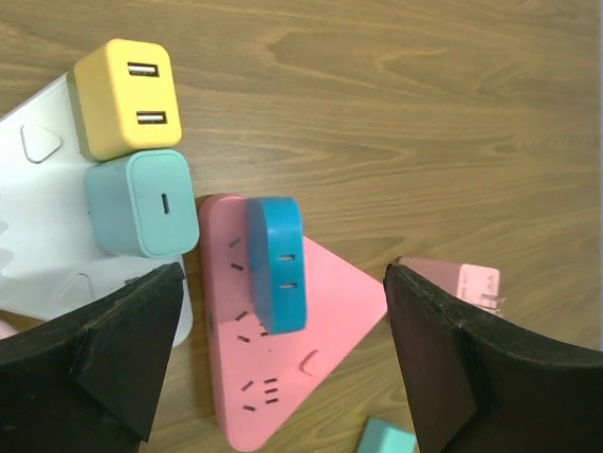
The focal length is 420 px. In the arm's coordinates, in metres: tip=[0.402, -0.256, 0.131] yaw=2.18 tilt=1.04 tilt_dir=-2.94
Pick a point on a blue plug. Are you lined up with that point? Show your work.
Blue plug: pixel (276, 261)
Going straight down, the gripper lands at: (181, 257)
Offset right in the image ≈ 0.014 m
Offset up in the image ≈ 0.001 m
Image right, in the arm's axes = (cos(yaw), sin(yaw)) = (cos(2.18), sin(2.18)) = (-0.572, 0.820)
Image up, in the arm's axes = (-sin(yaw), cos(yaw)) = (-0.820, -0.572)
Move = offset right × image right + offset up × image up = 0.014 × (-0.572, 0.820) + 0.001 × (-0.820, -0.572) = (-0.009, 0.011) m
Target = tip + move = (0.402, -0.256) + (-0.009, 0.011) = (0.393, -0.245) m
Length of the move = √((-0.009)² + 0.011²) = 0.014 m
Lined up (within 0.02 m)? 0.014 < 0.02, so yes
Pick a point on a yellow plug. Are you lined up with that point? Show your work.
Yellow plug: pixel (128, 95)
Going straight down, the gripper lands at: (181, 257)
Offset right in the image ≈ -0.047 m
Offset up in the image ≈ 0.064 m
Image right, in the arm's axes = (cos(yaw), sin(yaw)) = (cos(2.18), sin(2.18)) = (-0.572, 0.820)
Image up, in the arm's axes = (-sin(yaw), cos(yaw)) = (-0.820, -0.572)
Move = offset right × image right + offset up × image up = -0.047 × (-0.572, 0.820) + 0.064 × (-0.820, -0.572) = (-0.026, -0.075) m
Target = tip + move = (0.402, -0.256) + (-0.026, -0.075) = (0.376, -0.331) m
Length of the move = √((-0.026)² + (-0.075)²) = 0.079 m
Lined up (within 0.02 m)? 0.079 ≥ 0.02, so no
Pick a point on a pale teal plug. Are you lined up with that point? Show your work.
Pale teal plug: pixel (142, 204)
Going straight down, the gripper lands at: (181, 257)
Offset right in the image ≈ -0.040 m
Offset up in the image ≈ 0.024 m
Image right, in the arm's axes = (cos(yaw), sin(yaw)) = (cos(2.18), sin(2.18)) = (-0.572, 0.820)
Image up, in the arm's axes = (-sin(yaw), cos(yaw)) = (-0.820, -0.572)
Move = offset right × image right + offset up × image up = -0.040 × (-0.572, 0.820) + 0.024 × (-0.820, -0.572) = (0.003, -0.047) m
Target = tip + move = (0.402, -0.256) + (0.003, -0.047) = (0.405, -0.303) m
Length of the move = √(0.003² + (-0.047)²) = 0.047 m
Lined up (within 0.02 m)? 0.047 ≥ 0.02, so no
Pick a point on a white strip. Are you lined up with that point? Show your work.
White strip: pixel (12, 231)
Going straight down, the gripper lands at: (181, 257)
Offset right in the image ≈ -0.082 m
Offset up in the image ≈ 0.015 m
Image right, in the arm's axes = (cos(yaw), sin(yaw)) = (cos(2.18), sin(2.18)) = (-0.572, 0.820)
Image up, in the arm's axes = (-sin(yaw), cos(yaw)) = (-0.820, -0.572)
Move = offset right × image right + offset up × image up = -0.082 × (-0.572, 0.820) + 0.015 × (-0.820, -0.572) = (0.035, -0.076) m
Target = tip + move = (0.402, -0.256) + (0.035, -0.076) = (0.437, -0.332) m
Length of the move = √(0.035² + (-0.076)²) = 0.084 m
Lined up (within 0.02 m)? 0.084 ≥ 0.02, so no
